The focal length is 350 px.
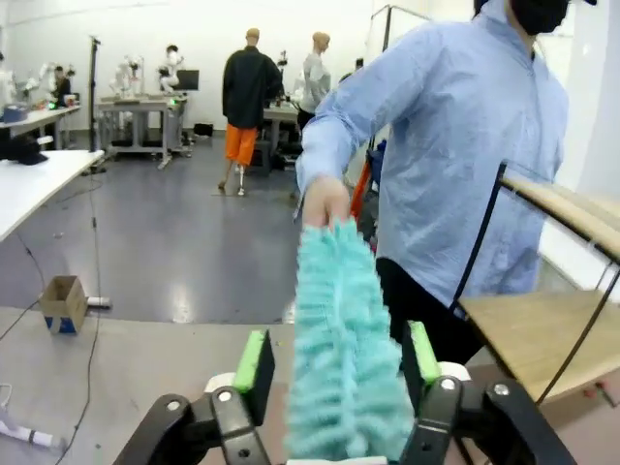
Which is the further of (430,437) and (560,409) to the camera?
(560,409)

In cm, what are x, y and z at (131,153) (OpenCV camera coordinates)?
(-265.8, -125.5, 465.9)

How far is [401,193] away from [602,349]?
470 millimetres

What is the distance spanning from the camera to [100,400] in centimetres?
124.6

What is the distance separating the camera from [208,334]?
1.775 meters

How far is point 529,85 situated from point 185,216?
2.910 meters

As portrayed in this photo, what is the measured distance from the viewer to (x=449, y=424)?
8.5cm

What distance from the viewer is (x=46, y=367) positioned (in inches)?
51.09

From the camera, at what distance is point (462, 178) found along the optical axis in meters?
0.588

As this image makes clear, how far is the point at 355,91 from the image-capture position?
0.555m

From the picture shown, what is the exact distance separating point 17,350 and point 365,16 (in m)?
6.539

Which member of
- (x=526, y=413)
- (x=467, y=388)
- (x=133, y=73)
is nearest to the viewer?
(x=526, y=413)

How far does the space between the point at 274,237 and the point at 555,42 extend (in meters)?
3.712

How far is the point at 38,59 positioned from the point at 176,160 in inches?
157.31

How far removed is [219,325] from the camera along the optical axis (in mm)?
1864

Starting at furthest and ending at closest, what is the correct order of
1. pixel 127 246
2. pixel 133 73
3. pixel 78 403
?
pixel 133 73
pixel 127 246
pixel 78 403

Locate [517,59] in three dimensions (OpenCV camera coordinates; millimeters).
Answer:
(407, -349, 539)

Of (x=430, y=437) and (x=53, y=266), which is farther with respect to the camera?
(x=53, y=266)

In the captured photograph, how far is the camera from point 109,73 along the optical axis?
16.538ft

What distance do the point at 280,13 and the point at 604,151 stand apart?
5.390m

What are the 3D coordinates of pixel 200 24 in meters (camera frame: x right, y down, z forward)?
(-1.869, -3.624, 5.000)

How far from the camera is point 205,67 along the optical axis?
537.5 centimetres
